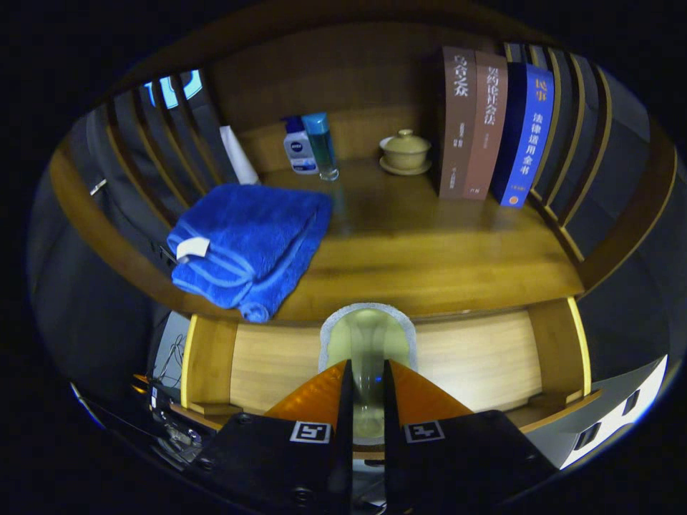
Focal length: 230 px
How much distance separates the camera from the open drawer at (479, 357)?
0.261m
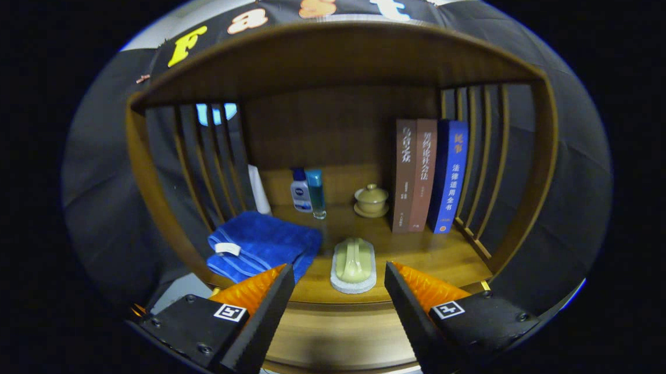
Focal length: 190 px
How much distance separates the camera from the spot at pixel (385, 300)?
0.228m
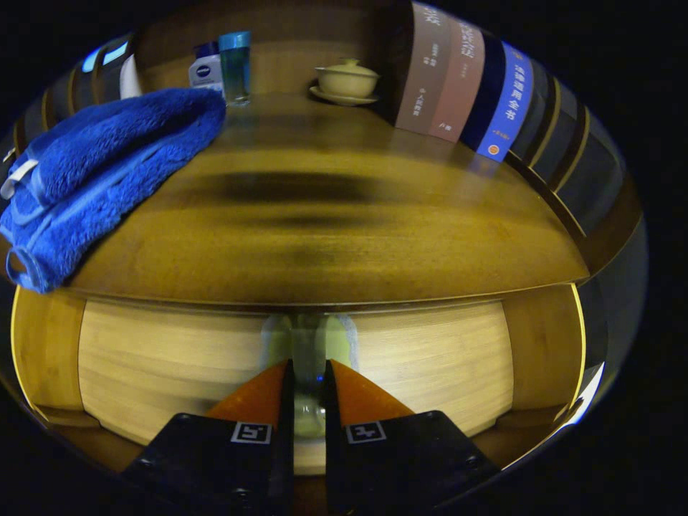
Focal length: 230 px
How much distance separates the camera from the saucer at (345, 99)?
0.203m
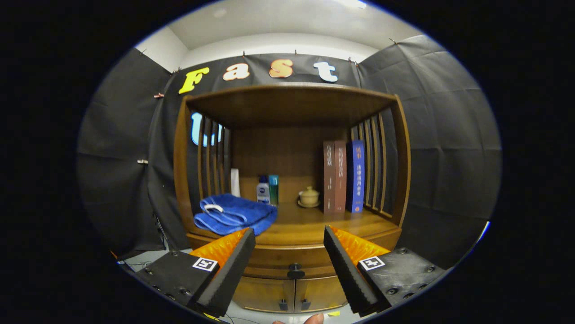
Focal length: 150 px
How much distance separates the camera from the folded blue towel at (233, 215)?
0.313m
